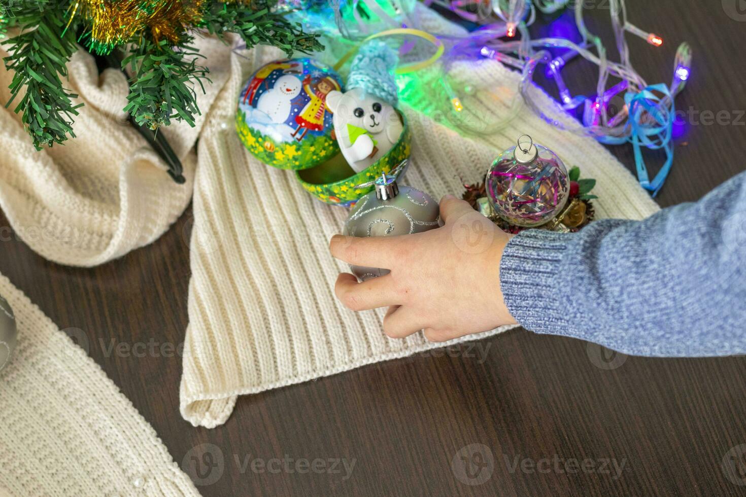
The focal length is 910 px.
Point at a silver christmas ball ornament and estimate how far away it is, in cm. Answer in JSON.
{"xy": [390, 216], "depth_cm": 60.7}
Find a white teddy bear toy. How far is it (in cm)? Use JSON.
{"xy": [368, 107], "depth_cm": 64.4}
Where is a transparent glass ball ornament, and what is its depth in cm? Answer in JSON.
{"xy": [528, 184], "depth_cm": 60.4}
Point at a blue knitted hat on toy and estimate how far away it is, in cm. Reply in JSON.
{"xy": [374, 71], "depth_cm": 66.6}
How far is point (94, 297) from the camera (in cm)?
68.9
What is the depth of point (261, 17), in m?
0.64
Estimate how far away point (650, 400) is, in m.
0.62
